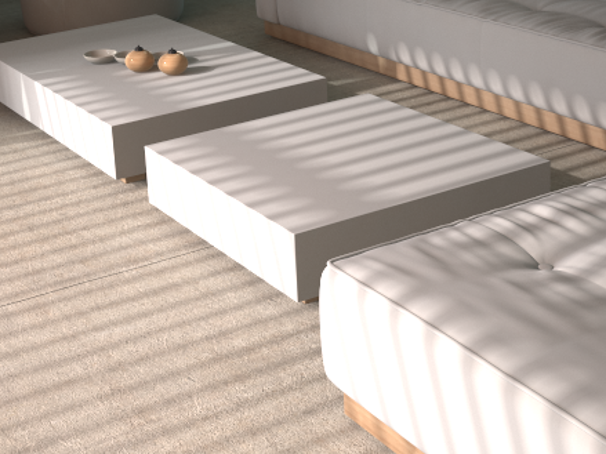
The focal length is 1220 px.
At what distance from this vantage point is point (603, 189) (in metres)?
3.07

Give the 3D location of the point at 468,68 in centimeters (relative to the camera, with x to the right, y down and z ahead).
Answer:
(65, -63, 489)

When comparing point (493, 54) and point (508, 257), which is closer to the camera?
point (508, 257)

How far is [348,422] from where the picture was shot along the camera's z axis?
2.91m

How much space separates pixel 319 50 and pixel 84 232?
7.25 ft

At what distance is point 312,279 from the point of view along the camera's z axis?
11.0 feet

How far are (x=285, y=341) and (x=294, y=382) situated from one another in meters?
0.21

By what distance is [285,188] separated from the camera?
3.59 metres

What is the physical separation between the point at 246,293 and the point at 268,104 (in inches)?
46.3

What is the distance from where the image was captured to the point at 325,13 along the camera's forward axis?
5.64 metres

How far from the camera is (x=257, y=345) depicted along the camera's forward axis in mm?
3247

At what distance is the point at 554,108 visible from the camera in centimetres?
457

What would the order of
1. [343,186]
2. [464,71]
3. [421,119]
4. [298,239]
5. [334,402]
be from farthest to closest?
[464,71] → [421,119] → [343,186] → [298,239] → [334,402]

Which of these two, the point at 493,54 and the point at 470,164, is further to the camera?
the point at 493,54

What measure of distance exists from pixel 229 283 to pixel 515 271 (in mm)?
1116

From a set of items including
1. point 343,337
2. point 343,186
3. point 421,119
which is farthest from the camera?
point 421,119

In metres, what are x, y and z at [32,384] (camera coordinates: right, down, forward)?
(-0.68, 0.40, 3.09)

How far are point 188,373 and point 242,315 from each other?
33 cm

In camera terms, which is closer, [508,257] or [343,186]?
[508,257]

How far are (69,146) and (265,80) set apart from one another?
788 millimetres

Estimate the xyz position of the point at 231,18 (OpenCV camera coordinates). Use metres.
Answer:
(-0.39, -1.14, 6.63)

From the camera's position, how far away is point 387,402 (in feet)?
8.72

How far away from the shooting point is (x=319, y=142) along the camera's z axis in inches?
155
